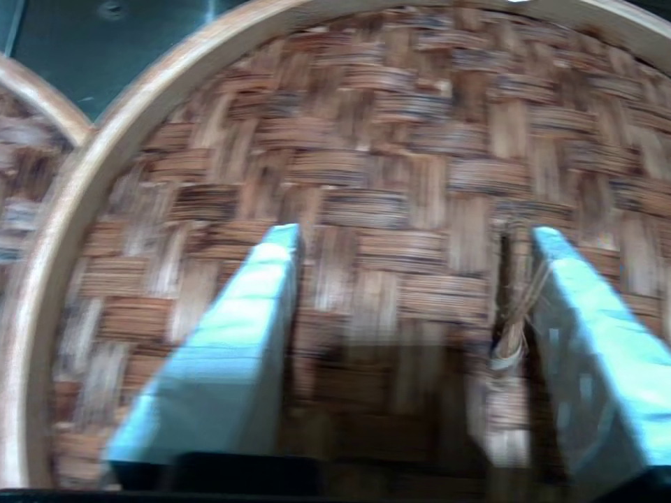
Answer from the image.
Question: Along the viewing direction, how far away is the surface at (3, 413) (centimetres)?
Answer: 12.9 centimetres.

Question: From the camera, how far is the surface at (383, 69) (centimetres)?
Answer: About 17.0 centimetres from the camera.

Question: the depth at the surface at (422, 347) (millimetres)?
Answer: The depth is 126 millimetres.

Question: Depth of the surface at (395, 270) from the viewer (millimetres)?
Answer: The depth is 134 millimetres.

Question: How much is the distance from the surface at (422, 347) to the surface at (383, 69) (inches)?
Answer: Looks like 4.1 inches.

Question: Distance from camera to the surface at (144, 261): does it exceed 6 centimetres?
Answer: Yep

